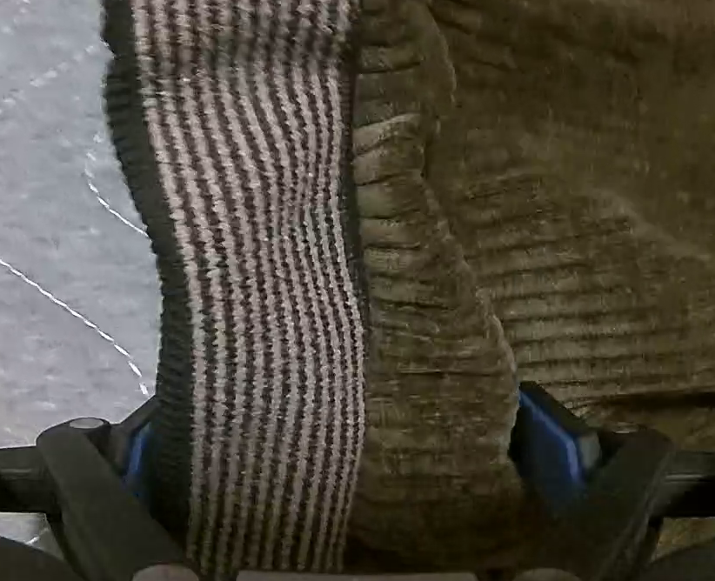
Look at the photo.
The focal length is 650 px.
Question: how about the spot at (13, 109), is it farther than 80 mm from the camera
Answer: yep

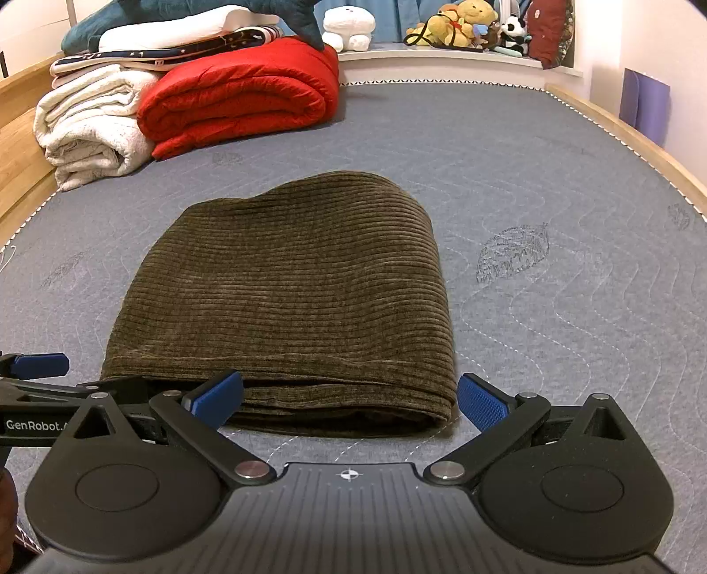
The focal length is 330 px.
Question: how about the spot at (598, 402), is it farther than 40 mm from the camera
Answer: yep

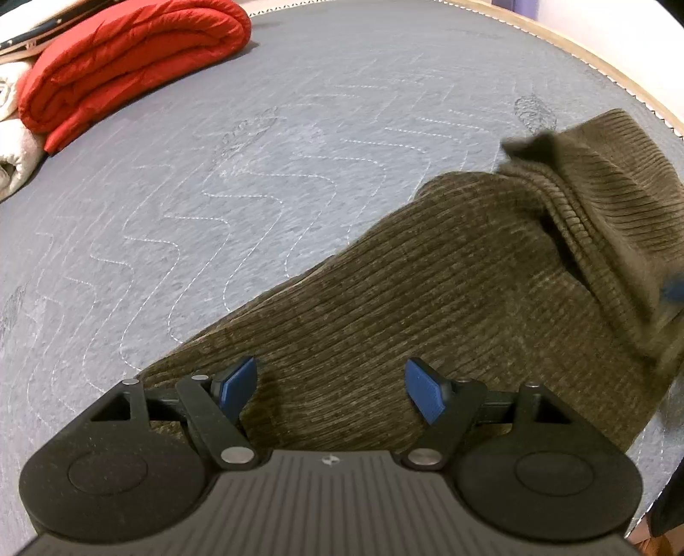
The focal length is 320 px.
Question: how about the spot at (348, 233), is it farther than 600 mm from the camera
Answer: nope

